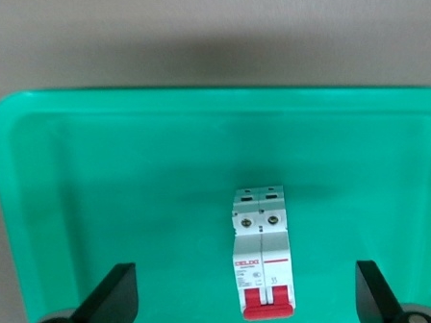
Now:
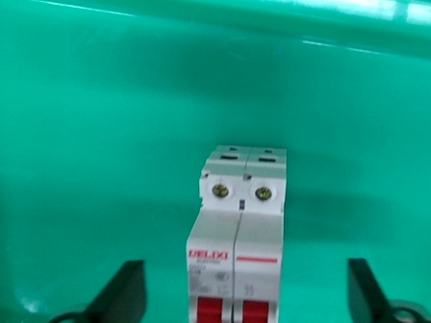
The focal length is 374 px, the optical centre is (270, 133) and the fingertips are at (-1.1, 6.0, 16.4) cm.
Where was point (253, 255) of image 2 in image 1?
[273, 258]
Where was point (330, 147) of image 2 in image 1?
[311, 179]
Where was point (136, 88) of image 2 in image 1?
[176, 162]
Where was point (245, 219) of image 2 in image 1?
[264, 237]
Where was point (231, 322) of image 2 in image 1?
[266, 301]
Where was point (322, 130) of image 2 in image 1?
[304, 169]
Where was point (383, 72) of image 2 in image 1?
[338, 127]
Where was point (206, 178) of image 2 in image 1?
[236, 216]
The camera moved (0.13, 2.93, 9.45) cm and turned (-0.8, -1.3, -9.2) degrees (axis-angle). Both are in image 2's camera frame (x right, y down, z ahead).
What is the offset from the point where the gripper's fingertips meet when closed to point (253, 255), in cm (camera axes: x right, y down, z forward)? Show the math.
Match in image 1: (273, 258)
Lens distortion: small
Without the rotation = (273, 258) rotated by (0.8, 1.3, 9.2) degrees = (262, 252)
Disparity in x = 262 - 253 = 9 px, too small to triangulate
Estimated depth ~ 13.8 cm
Right of the camera = (x - centre x) * depth / focal length = (253 - 270) * 13.8 / 374 = -0.6 cm
Down from the camera = (y - centre y) * depth / focal length = (255 - 133) * 13.8 / 374 = 4.5 cm
Offset = (right, down, depth) - fingertips = (-0.6, 4.5, 13.8) - (-1.1, 6.0, 16.4) = (0.5, -1.5, -2.6) cm
Is that point where the fingertips would close? maybe
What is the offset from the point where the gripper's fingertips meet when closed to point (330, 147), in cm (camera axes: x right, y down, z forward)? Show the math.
Match in image 1: (311, 179)
Lens distortion: small
Without the rotation = (311, 179) rotated by (0.8, 1.3, 9.2) degrees = (312, 180)
Disparity in y = 180 - 147 = 33 px
Pixels from centre = 180 - 133 = 47 px
Depth = (focal length * move down - pixels from centre * move ahead) / disparity = (374 * 2.93 - 47 * 9.45) / 33 = (1095.82 - 444.15) / 33 = 651.67 / 33 = 19.7 cm
Right of the camera = (x - centre x) * depth / focal length = (330 - 270) * 19.7 / 374 = 3.2 cm
Down from the camera = (y - centre y) * depth / focal length = (147 - 133) * 19.7 / 374 = 0.7 cm
Offset = (right, down, depth) - fingertips = (3.2, 0.7, 19.7) - (-1.1, 6.0, 16.4) = (4.3, -5.3, 3.3) cm
Is that point where the fingertips would close? no
